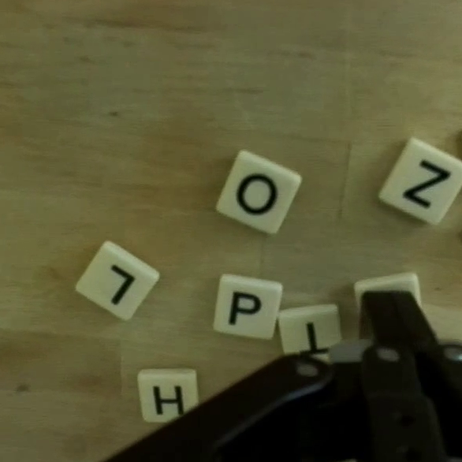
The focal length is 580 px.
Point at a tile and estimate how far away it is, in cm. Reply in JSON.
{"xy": [389, 283], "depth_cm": 17.2}
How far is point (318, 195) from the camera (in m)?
0.163
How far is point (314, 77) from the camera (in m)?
0.150
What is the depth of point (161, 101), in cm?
15.3
